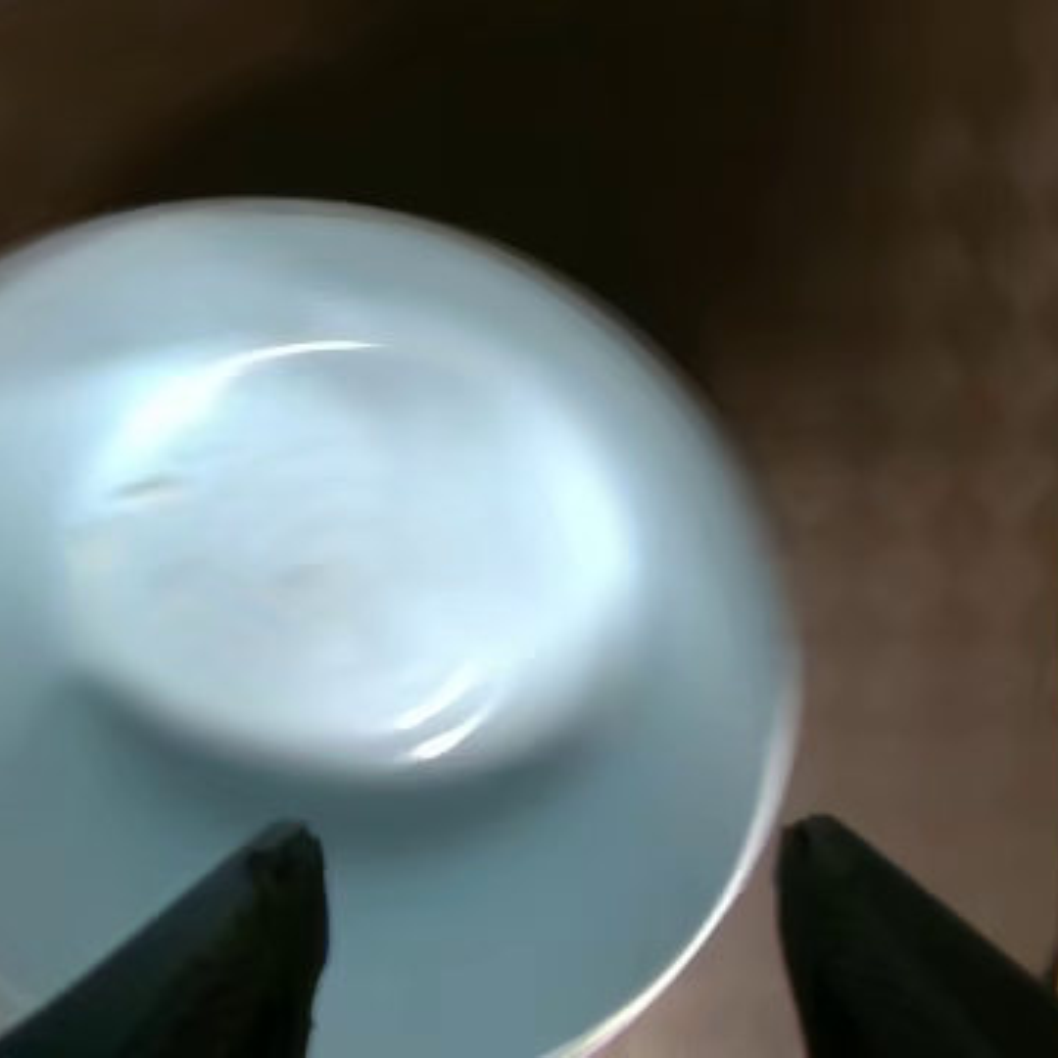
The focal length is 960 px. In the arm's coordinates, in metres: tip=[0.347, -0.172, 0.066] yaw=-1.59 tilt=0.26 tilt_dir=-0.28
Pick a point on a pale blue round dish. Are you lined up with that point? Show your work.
Pale blue round dish: at (271, 589)
Where the gripper would land: (508, 642)
Error right in the image: about -0.039 m
Error up in the image: about 0.010 m
Image right, in the arm's axes = (cos(yaw), sin(yaw)) = (cos(-1.59), sin(-1.59)) = (-0.019, -1.000)
Image up, in the arm's axes = (-sin(yaw), cos(yaw)) = (1.000, -0.019)
Move = error right * image right + error up * image up = -0.039 * (-0.019, -1.000) + 0.010 * (1.000, -0.019) = (0.011, 0.039) m
Goal = tip + move = (0.347, -0.172) + (0.011, 0.039) = (0.358, -0.133) m
Distance to move = sqrt(0.011^2 + 0.039^2) = 0.041 m
Lined up (within 0.02 m)? 0.041 >= 0.02, so no
